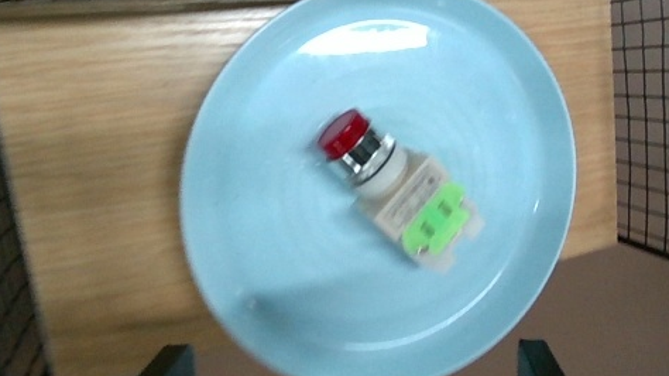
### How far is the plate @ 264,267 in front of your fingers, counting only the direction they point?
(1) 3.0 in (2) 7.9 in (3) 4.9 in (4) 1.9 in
1

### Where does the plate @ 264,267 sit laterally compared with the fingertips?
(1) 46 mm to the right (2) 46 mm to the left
2

